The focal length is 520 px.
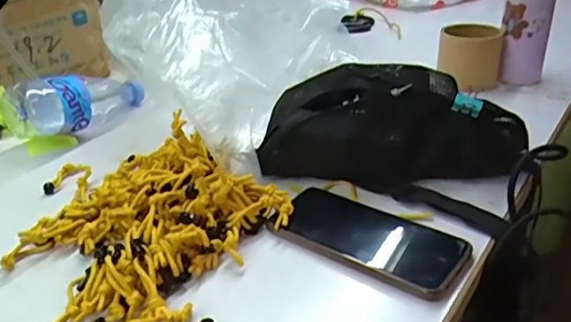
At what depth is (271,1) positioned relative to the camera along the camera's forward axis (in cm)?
157.9

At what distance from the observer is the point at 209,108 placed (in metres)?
0.509

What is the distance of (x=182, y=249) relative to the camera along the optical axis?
43.3 cm

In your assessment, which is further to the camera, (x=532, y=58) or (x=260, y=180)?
(x=532, y=58)

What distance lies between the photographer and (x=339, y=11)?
2.704 feet

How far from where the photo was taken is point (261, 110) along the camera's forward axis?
60.7 cm

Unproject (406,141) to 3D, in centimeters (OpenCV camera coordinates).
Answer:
(11.6, -1.9, 50.8)

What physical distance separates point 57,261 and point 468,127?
1.284ft

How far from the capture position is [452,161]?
1.700 ft

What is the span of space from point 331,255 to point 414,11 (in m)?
0.880

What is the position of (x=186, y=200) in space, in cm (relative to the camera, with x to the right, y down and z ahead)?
(-9.0, 3.6, 47.1)

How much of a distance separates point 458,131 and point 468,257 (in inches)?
5.41

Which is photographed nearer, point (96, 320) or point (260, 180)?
point (96, 320)

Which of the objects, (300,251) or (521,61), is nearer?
(300,251)

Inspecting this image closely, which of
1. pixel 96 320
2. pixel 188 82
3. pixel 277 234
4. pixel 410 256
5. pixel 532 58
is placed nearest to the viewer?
pixel 96 320

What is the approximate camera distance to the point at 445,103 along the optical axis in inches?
20.02

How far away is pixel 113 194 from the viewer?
46.7cm

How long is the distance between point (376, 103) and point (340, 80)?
0.048 m

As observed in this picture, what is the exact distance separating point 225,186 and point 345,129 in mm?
140

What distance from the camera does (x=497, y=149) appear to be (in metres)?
0.514

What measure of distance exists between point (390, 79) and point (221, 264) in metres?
0.240

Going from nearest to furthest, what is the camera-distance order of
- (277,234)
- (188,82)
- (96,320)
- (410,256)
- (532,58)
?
(96,320) < (410,256) < (277,234) < (188,82) < (532,58)

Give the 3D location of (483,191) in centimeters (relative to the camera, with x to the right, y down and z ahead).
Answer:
(18.9, 2.9, 50.4)
